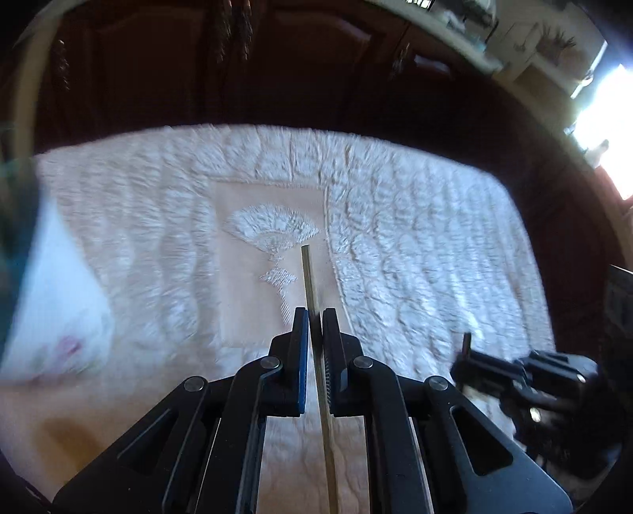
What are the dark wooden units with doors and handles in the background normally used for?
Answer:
They are normally used for storing household items.
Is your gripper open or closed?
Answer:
Closed or nearly closed
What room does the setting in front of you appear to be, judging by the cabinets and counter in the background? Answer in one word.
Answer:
Kitchen
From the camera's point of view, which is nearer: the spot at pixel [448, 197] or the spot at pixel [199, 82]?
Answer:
the spot at pixel [448, 197]
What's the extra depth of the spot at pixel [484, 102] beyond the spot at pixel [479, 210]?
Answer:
26 centimetres
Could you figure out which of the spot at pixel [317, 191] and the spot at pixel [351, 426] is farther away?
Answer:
the spot at pixel [317, 191]
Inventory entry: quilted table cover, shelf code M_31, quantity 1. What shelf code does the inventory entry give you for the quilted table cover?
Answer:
Shelf code M_31
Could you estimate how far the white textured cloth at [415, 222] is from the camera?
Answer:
25 centimetres
